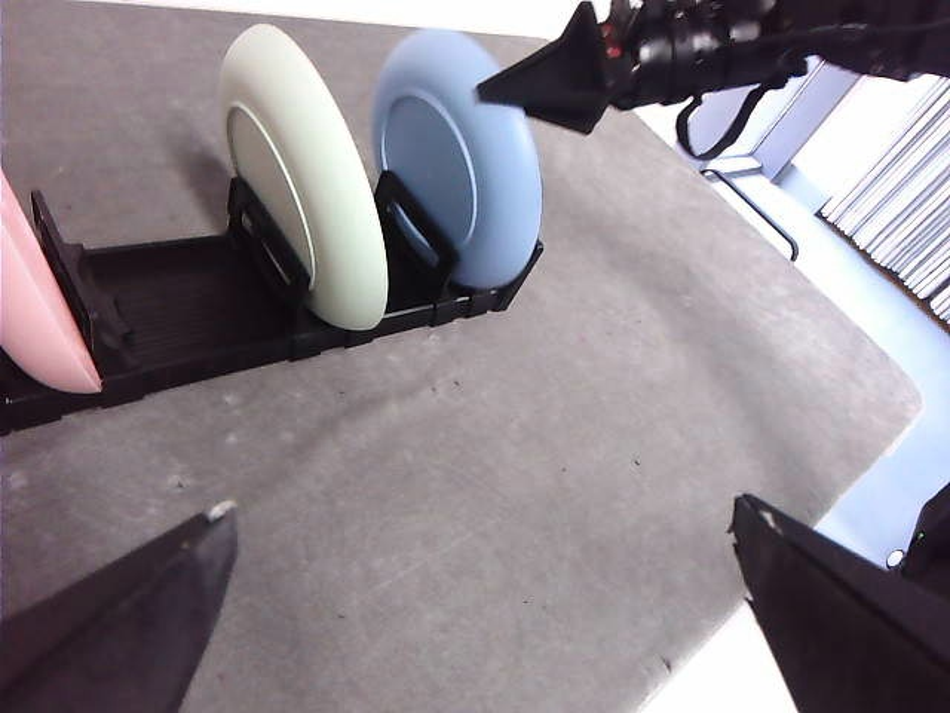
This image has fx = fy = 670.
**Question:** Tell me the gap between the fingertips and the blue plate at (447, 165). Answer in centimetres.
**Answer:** roughly 39.4 cm

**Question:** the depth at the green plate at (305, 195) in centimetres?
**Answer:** It's about 36.7 cm away.

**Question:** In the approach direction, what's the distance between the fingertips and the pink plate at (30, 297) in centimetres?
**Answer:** Roughly 16.7 cm.

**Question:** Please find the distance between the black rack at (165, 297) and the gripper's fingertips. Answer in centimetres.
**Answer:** approx 42.1 cm

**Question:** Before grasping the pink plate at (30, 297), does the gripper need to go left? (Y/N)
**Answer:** Y

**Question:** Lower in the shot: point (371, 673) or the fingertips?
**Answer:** In the shot, point (371, 673) appears lower than the fingertips.

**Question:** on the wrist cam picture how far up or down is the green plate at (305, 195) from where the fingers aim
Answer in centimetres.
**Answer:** Roughly 2.5 cm up.

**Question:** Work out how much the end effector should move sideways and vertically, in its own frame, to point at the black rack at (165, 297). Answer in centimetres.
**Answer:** Move the gripper 22.4 cm to the left and 5.6 cm down.

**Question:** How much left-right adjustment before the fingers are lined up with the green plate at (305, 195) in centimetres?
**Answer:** Looks like 9.9 cm to the left.

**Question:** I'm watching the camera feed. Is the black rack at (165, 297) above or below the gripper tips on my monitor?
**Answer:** In the camera image, the black rack at (165, 297) is above the gripper tips.

